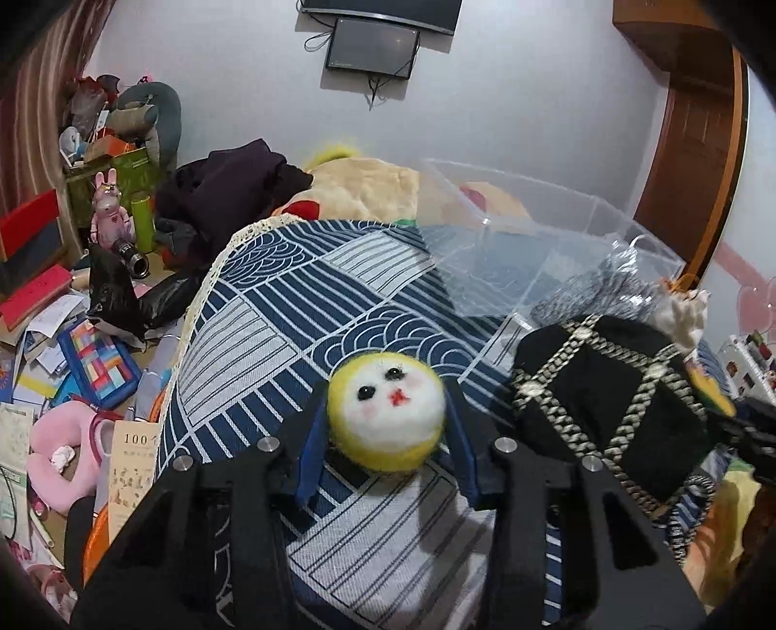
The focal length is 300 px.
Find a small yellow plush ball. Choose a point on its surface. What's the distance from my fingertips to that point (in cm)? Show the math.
Where the fingertips would meet: pixel (388, 391), depth ~ 13.1 cm
Small yellow plush ball: pixel (386, 399), depth ~ 9.8 cm
Ahead = object depth - fingertip depth = 9.8 - 13.1 = -3.3 cm
Right of the fingertips ~ 0.0 cm
Down from the fingertips ~ -0.6 cm
Total distance = sqrt(ahead**2 + right**2 + down**2) = sqrt((-3.3)**2 + 0.0**2 + (-0.6)**2) = 3.4 cm
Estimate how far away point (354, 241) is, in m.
0.265
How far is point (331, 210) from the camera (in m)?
0.581
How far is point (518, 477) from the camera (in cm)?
6.2
